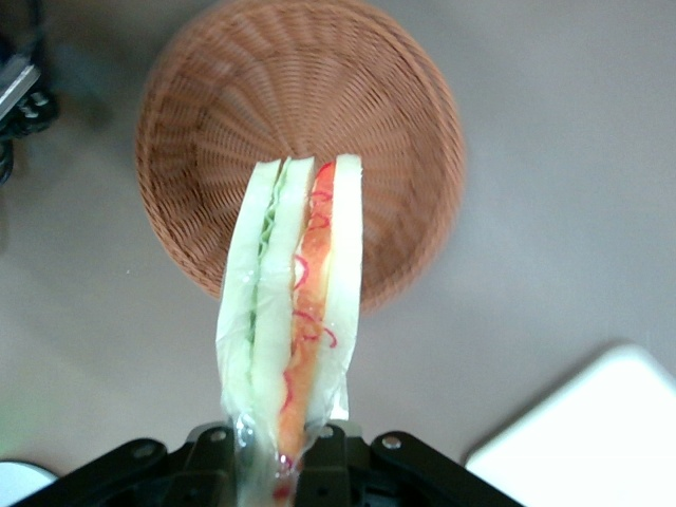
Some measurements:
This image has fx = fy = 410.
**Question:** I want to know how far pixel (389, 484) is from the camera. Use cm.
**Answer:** roughly 10.2 centimeters

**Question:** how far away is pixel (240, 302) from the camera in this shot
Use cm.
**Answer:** roughly 13.0 centimeters

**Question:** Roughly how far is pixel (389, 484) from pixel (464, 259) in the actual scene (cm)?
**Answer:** roughly 36.9 centimeters

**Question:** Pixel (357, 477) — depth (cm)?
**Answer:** roughly 10.4 centimeters

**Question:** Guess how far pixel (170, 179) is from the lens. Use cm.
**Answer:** roughly 39.2 centimeters

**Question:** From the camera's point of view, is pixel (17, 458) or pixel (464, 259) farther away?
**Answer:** pixel (17, 458)

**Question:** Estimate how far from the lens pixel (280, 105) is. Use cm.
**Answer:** roughly 39.1 centimeters

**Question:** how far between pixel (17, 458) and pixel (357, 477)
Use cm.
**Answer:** roughly 66.2 centimeters

